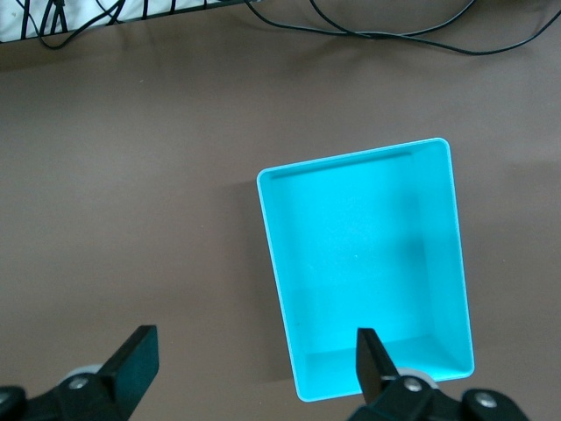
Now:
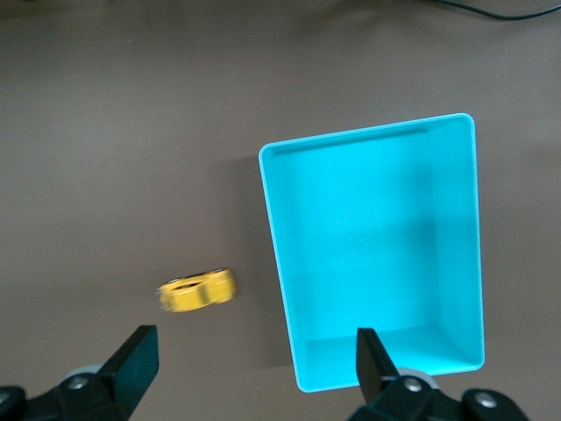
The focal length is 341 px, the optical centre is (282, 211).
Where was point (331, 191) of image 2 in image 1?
[325, 211]
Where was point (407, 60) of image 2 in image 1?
[390, 92]
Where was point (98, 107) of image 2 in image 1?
[111, 139]
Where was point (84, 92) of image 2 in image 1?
[98, 126]
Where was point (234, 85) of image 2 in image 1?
[234, 117]
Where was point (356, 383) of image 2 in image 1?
[355, 389]
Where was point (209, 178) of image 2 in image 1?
[211, 201]
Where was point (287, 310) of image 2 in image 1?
[286, 322]
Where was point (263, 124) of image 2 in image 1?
[261, 152]
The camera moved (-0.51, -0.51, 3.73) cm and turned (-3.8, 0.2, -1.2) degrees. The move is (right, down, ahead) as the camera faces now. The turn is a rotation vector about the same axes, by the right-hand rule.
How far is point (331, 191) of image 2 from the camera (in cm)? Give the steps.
Match in image 1: (325, 211)
Lens distortion: small
Without the rotation = (325, 211) rotated by (3.8, -0.2, 1.2) degrees = (324, 189)
Disparity in x = 324 - 331 = -7 px, too small to triangulate
Depth ~ 48.5 cm
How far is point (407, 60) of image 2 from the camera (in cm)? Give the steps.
Match in image 1: (390, 92)
Lens distortion: small
Without the rotation = (390, 92) rotated by (3.8, -0.2, 1.2) degrees = (394, 69)
Disparity in x = 394 - 407 = -13 px
Pixels from centre = 394 - 282 = 112 px
Depth = (focal length * move right - pixels from centre * move ahead) / disparity = (341 * (-0.51) - 112 * 3.73) / (-13) = (-173.91 - 417.76) / (-13) = -591.67 / (-13) = 45.5 cm
